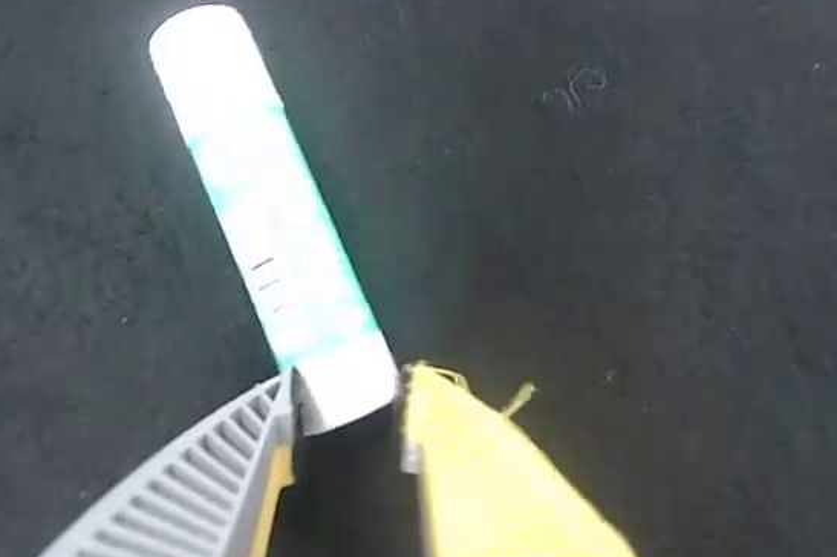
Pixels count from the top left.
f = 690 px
Query: Teleop here, how wide is the stick so I can set the jaws? Measure in meters. Digits only.
Result: 0.024
Query: Whats the length of the stick
Measure in meters. Digits only.
Result: 0.093
Query: I'd like the distance from the camera to the stick. Measure in meters. Digits only.
Result: 0.140
